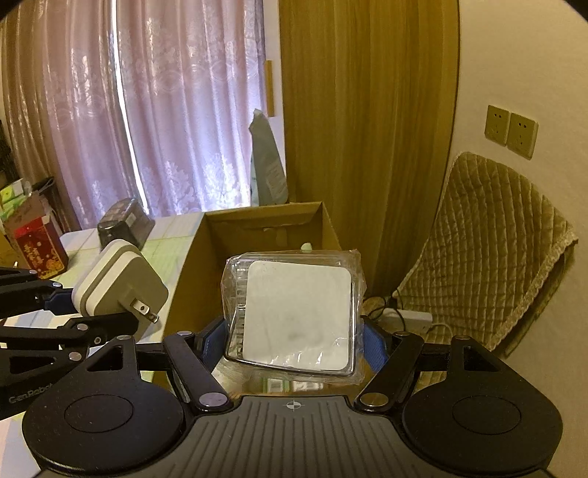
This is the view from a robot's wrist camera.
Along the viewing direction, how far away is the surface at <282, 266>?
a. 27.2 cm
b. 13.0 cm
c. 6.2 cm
b. 13.0 cm
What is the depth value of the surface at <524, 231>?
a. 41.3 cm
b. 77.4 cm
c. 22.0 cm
a. 41.3 cm
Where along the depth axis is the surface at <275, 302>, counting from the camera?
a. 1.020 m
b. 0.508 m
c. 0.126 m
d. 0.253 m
c. 0.126 m
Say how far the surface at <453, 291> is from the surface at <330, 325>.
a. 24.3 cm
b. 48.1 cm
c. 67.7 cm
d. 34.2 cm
c. 67.7 cm
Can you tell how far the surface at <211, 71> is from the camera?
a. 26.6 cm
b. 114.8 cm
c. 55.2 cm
b. 114.8 cm
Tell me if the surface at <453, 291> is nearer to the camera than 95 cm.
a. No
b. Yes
b. Yes
